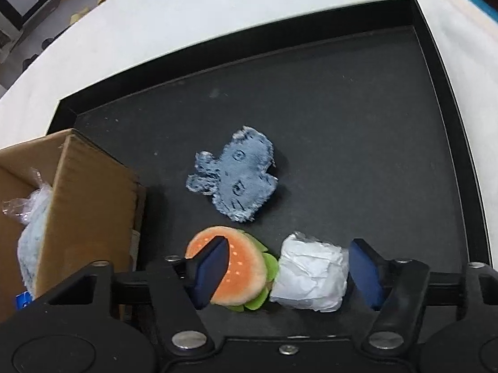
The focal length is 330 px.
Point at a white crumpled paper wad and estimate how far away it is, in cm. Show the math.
Pixel: (310, 278)
Opposite edges: (278, 266), (347, 283)
Apparent size = sqrt((347 - 278)^2 + (283 - 266)^2) = 71 px
Actual size ≈ 3.9 cm
Distance from the camera = focal length * actual size / apparent size = 330 * 3.9 / 71 = 18.1 cm
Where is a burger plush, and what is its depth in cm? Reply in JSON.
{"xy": [244, 270], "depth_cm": 18.1}
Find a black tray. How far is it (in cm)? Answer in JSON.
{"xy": [449, 100], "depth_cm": 19.1}
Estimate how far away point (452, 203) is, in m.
0.188
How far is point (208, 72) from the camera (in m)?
0.297
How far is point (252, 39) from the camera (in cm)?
26.8
